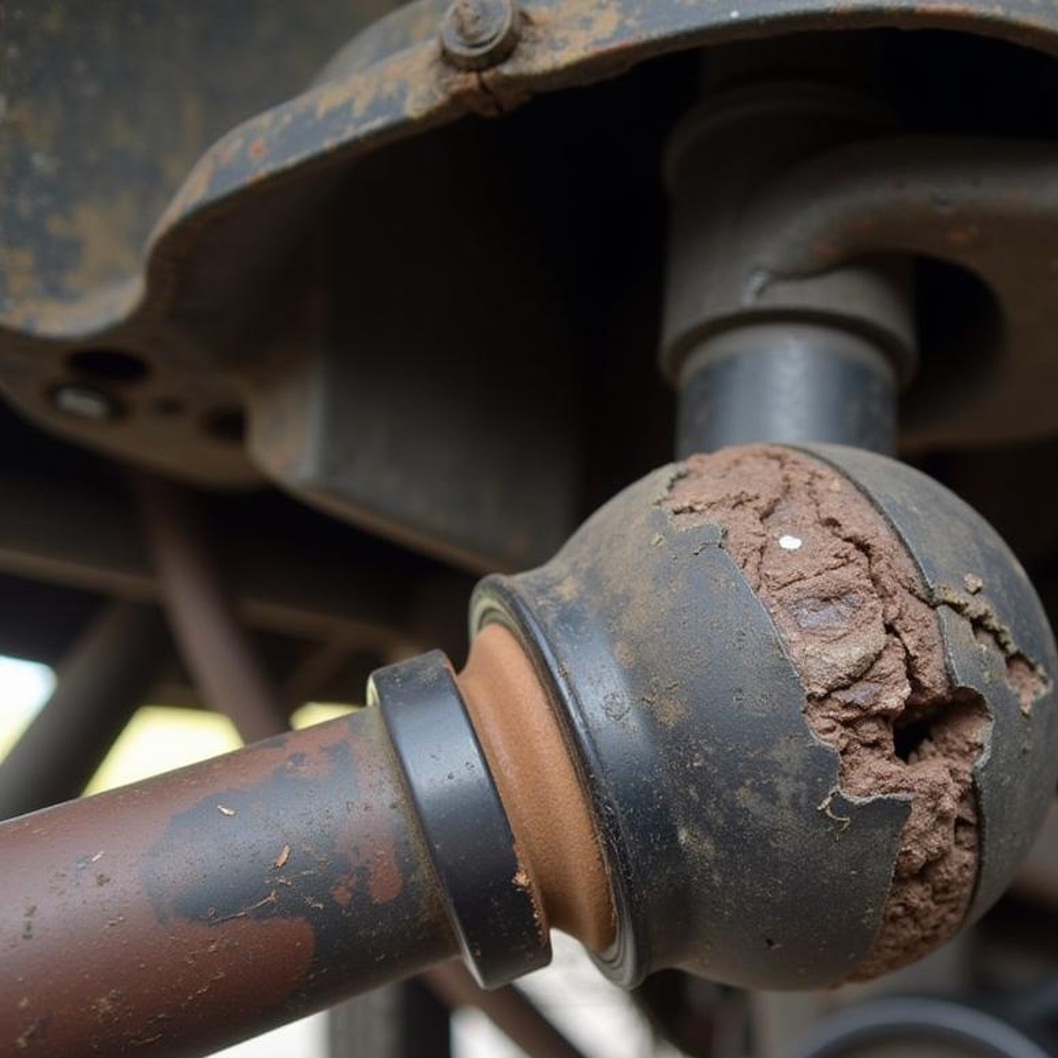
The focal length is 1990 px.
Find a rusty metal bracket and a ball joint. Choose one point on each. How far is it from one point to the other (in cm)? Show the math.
Rusty metal bracket: at (1020, 238), depth ≈ 24.6 cm
Ball joint: at (788, 714), depth ≈ 21.7 cm
Gap across the image ≈ 6.6 cm
Depth gap = 24.6 - 21.7 = 2.9 cm
Distance = sqrt(gap across the image^2 + depth gap^2) = sqrt(6.6^2 + 2.9^2) = 7.2 cm
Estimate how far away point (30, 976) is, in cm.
21.0
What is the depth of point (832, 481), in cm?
22.9
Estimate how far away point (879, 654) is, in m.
0.220
